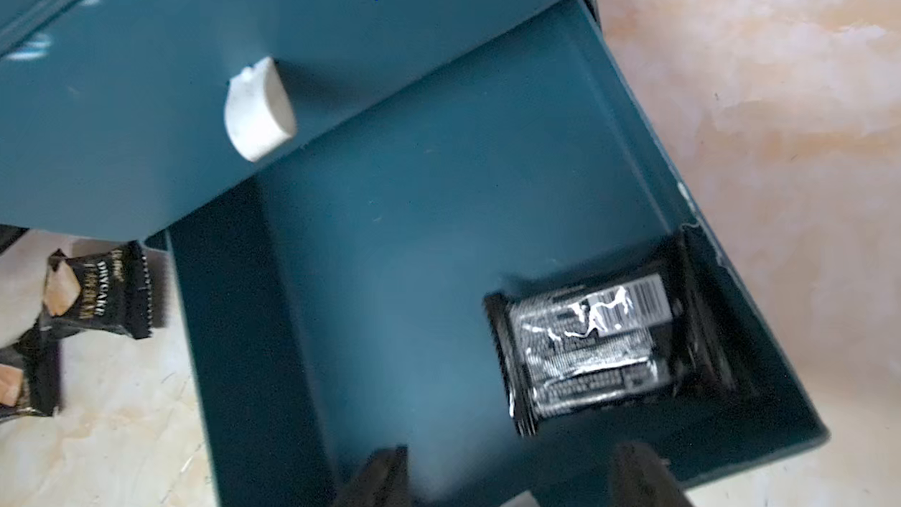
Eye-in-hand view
**Should I advise someone starting from the face-up black packet seen at [3, 386] to search to the left in the image for the black cookie packet seen at [624, 338]?**
No

**In a camera coordinate system whose z axis points into the scene, would the face-up black packet seen at [3, 386] sit at a higher z than the black cookie packet seen at [624, 338]?**
Yes

**To make the centring error on the face-up black packet seen at [3, 386] worse, should the camera be rotated left or right?**
Right

**To touch the black cookie packet seen at [624, 338], would the camera have to travel farther than the face-up black packet seen at [3, 386] is from it?**
No

